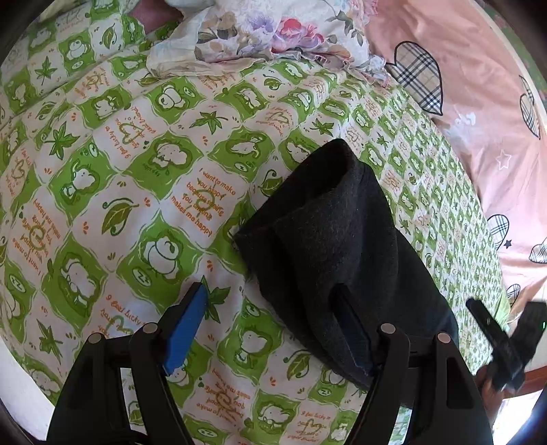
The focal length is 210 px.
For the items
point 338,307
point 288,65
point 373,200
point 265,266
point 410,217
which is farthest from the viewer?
point 410,217

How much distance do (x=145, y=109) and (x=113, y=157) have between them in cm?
4.4

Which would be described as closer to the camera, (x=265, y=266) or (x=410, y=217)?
(x=265, y=266)

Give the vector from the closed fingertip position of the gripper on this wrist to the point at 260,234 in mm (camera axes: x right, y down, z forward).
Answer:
(-5, -33, -9)

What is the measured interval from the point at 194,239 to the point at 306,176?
8.7cm

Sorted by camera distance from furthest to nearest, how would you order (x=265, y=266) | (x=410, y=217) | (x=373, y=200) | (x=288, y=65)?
(x=410, y=217) → (x=288, y=65) → (x=373, y=200) → (x=265, y=266)

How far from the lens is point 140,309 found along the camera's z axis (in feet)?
0.302

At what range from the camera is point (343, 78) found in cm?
23.5

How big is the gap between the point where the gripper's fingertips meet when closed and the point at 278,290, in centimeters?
1.1

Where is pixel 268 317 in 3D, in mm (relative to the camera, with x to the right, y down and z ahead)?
(0, 54, 124)

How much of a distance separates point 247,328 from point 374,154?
23.6 centimetres

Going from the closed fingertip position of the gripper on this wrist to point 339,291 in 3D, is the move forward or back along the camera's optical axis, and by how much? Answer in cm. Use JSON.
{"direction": "back", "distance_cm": 3.0}

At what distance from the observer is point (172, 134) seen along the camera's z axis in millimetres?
122

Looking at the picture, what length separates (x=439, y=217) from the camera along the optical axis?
27.3 centimetres

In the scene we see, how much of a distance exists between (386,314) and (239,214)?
14.1 cm

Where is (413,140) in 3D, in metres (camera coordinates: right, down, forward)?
(0.256, -0.160, 0.284)

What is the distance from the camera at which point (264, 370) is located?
112 mm

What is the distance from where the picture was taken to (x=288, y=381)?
4.51 inches

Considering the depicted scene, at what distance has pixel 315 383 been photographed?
4.75 inches

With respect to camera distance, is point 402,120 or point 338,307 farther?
point 402,120

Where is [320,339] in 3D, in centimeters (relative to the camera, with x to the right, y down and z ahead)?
(3.1, 6.4, 11.0)

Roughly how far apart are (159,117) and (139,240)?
0.293 feet

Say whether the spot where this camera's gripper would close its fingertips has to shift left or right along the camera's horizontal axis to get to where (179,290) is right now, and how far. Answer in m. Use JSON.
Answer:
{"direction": "left", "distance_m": 0.049}

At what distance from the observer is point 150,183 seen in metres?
0.108

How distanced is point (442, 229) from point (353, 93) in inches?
10.38

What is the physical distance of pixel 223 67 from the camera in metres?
0.152

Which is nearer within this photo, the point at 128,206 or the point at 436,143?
the point at 128,206
